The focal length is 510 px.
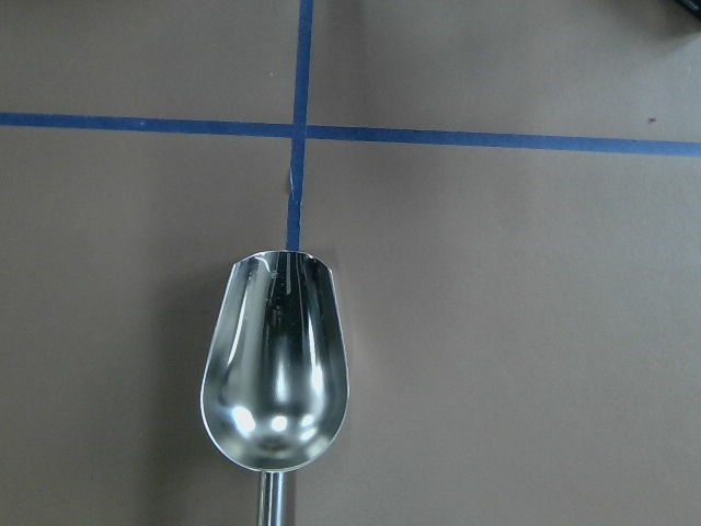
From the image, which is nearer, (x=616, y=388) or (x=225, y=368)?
(x=225, y=368)

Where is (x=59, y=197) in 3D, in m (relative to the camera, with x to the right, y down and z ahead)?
(-0.221, -0.048, 0.383)

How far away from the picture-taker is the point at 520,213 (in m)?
0.377

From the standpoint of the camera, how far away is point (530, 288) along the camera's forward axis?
0.376 m

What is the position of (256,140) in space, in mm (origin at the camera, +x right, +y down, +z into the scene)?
(-72, -91, 382)

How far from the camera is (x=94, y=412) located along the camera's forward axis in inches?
14.89

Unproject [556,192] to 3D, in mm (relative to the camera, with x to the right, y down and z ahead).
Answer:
(153, -51, 377)

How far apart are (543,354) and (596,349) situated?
0.128 ft

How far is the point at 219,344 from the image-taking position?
348 millimetres

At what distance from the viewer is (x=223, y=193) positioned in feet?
1.250

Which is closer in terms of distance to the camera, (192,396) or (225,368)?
(225,368)

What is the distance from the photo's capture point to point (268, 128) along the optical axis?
382 millimetres

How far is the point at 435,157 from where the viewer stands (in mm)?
379

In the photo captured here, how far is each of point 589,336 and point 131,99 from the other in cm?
38.6

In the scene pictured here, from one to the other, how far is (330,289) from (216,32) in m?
0.214

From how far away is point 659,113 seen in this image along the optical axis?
0.377m

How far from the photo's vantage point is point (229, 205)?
38.1cm

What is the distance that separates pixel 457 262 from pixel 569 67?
16.8 centimetres

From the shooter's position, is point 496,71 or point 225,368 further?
point 496,71

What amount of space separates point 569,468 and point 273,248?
0.892 feet

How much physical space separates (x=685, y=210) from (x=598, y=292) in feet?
0.290
